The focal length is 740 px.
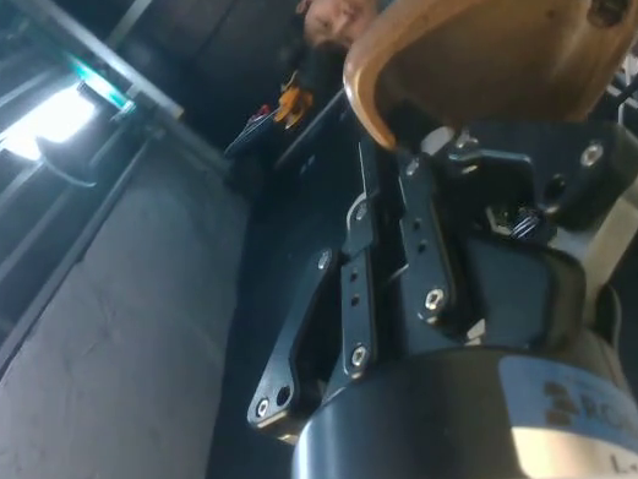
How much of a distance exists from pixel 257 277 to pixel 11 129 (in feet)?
4.004

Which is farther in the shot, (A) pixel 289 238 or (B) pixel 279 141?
(B) pixel 279 141

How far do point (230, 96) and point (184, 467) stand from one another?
87.68 inches

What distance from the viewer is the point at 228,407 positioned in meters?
2.708

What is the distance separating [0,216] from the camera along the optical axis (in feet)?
8.678

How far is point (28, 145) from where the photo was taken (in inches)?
117.71

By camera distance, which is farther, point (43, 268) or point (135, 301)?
point (135, 301)

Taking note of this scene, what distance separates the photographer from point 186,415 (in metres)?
2.585

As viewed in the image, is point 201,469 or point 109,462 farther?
point 201,469

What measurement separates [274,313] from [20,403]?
1158mm

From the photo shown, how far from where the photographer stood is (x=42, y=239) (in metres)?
2.720

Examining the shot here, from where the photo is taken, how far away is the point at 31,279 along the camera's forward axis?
8.299 ft

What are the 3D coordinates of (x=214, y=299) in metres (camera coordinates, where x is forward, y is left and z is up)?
(3.288, 0.461, -0.266)

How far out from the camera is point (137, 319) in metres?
2.764

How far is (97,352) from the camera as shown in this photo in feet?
8.110

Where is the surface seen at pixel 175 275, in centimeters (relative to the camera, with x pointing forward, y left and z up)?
(318.9, 61.5, -15.3)

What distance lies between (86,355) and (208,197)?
1.698 metres
